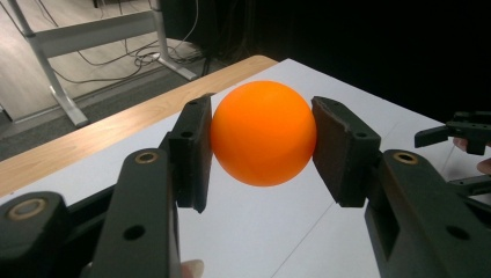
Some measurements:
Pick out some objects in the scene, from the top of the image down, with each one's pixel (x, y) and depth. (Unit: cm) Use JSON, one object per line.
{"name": "metal table frame", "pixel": [48, 44], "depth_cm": 143.6}
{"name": "black cable", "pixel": [139, 60], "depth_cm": 212.5}
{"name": "black cable", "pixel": [205, 70], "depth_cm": 203.1}

